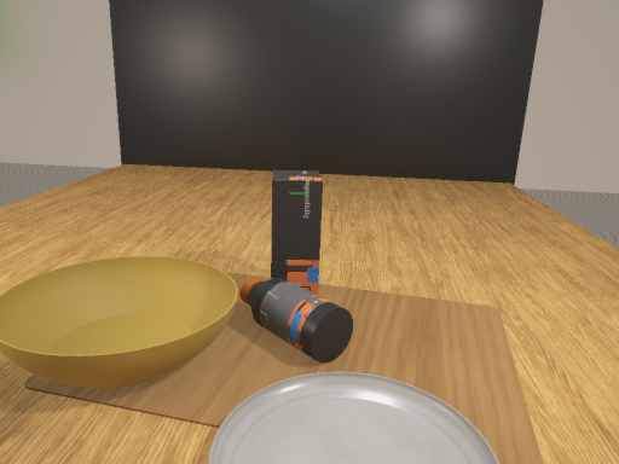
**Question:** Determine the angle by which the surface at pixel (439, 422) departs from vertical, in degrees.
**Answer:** 62°.

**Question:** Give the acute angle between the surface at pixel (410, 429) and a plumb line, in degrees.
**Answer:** 90°.

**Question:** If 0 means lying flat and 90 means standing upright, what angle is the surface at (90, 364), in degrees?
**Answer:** 75°.

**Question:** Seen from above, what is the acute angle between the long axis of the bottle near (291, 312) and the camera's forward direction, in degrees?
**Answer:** 42°.

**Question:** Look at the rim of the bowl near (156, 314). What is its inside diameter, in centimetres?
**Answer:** 20.7 centimeters.

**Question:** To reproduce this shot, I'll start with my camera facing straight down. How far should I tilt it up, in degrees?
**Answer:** 73°.

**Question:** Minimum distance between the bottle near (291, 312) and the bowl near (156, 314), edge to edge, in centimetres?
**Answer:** 2.2 centimeters.

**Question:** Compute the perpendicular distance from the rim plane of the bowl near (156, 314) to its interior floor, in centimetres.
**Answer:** 5.2 centimeters.

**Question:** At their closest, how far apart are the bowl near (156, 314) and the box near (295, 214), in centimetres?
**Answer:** 5.8 centimeters.

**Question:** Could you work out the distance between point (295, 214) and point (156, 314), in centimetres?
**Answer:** 18.3 centimeters.

